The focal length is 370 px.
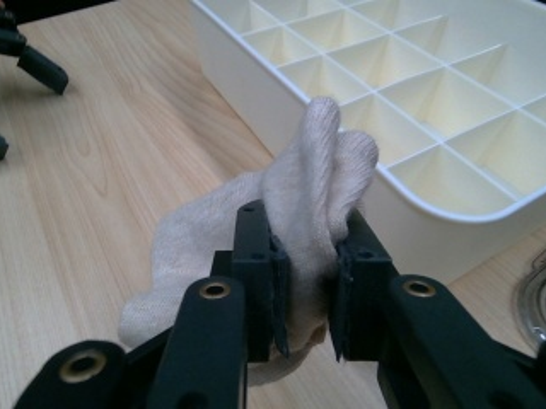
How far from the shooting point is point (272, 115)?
23.2 centimetres

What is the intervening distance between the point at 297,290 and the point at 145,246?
16.2 centimetres

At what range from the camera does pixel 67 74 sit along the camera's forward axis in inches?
13.87

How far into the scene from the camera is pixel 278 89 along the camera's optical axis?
0.205m

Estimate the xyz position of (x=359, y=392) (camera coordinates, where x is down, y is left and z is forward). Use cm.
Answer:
(8.6, -3.9, 17.0)

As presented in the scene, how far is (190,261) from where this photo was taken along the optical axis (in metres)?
0.105

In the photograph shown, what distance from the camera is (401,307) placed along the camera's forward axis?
6.4 centimetres

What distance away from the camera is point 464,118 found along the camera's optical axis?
0.260 m

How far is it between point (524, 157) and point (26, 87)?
0.408 metres

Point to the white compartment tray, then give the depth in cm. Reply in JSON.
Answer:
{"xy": [422, 208], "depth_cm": 14.1}

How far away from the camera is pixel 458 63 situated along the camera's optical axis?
0.860ft

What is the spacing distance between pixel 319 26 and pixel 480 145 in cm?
17.1

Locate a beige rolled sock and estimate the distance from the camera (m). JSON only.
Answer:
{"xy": [296, 205], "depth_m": 0.087}

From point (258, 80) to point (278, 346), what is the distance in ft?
0.593

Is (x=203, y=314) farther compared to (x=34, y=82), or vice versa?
(x=34, y=82)

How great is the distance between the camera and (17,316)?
0.194 metres

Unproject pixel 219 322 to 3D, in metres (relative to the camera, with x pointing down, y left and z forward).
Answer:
(0.019, 0.009, 0.059)

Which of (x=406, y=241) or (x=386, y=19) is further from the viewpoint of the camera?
(x=386, y=19)

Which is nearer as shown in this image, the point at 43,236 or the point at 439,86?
the point at 43,236
